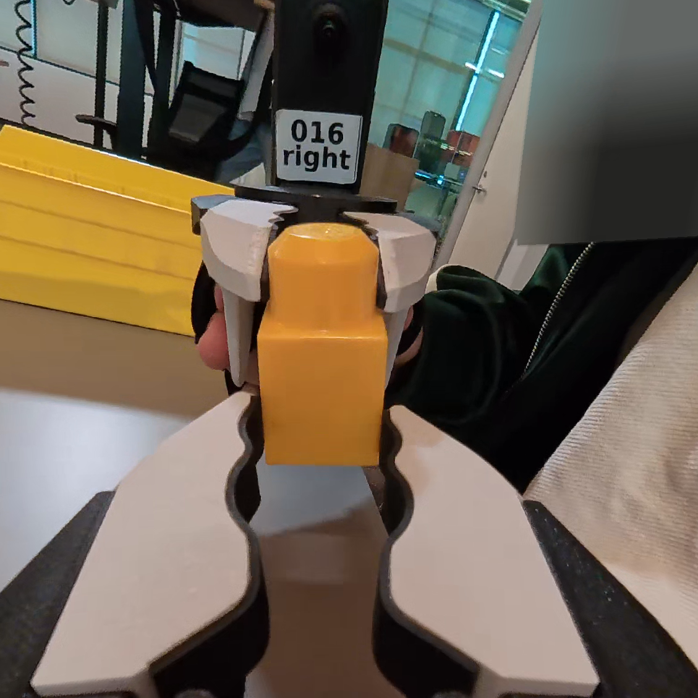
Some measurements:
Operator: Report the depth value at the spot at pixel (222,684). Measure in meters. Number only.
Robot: 0.063
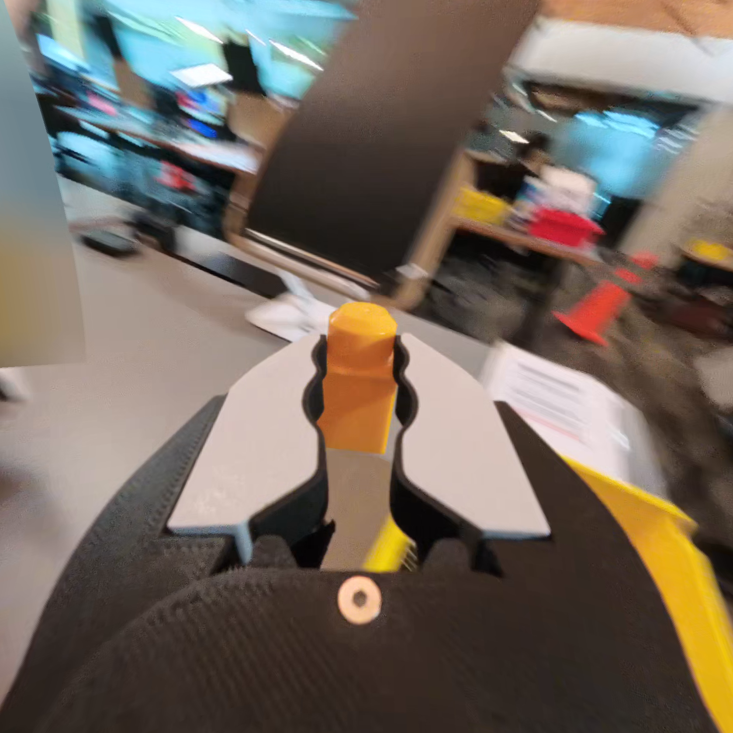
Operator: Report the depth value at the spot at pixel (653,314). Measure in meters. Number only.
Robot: 3.771
